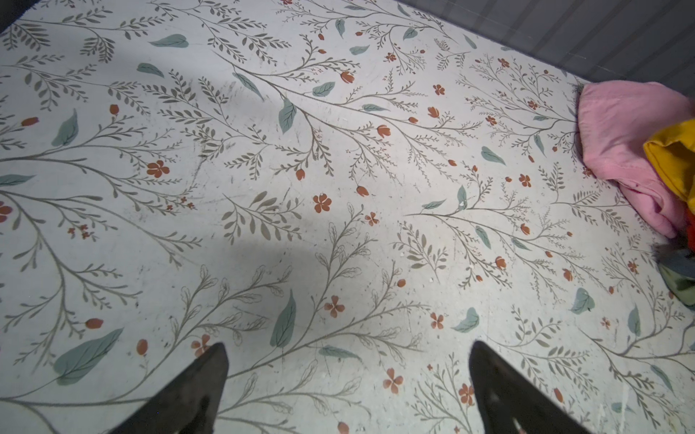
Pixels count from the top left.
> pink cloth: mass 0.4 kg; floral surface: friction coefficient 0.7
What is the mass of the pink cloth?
The pink cloth's mass is 0.4 kg.
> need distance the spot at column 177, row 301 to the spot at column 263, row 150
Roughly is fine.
Approximately 13 centimetres
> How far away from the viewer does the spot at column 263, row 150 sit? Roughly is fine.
Approximately 21 centimetres
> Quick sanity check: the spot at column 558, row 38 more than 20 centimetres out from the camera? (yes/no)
Yes
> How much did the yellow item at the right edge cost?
Can't tell from the photo.
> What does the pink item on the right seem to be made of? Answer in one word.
Fabric
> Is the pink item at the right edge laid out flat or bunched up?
The pink item is bunched up.
